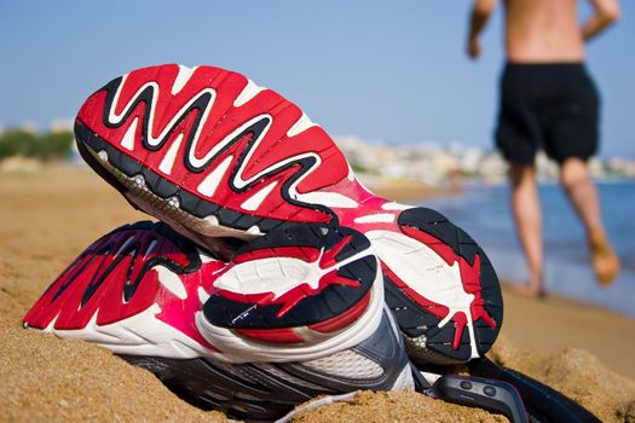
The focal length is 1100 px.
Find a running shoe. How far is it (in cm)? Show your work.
Position in the image: (275, 184)
Endpoints: (97, 93), (500, 314)
Size in the image = √((500 − 97)² + (314 − 93)²) = 460 px
Real size ≈ 27.7 cm
Distance = focal length × real size ÷ size in the image = 1100 × 27.7 ÷ 460 = 66.2 cm
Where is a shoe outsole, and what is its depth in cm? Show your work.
Position in the image: (246, 225)
Endpoints: (79, 145), (500, 316)
Size in the image = √((500 − 79)² + (316 − 145)²) = 454 px
Real size ≈ 27.3 cm
Distance = focal length × real size ÷ size in the image = 1100 × 27.3 ÷ 454 = 66.1 cm
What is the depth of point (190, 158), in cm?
65.8
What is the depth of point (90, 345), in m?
0.659
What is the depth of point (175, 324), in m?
0.646
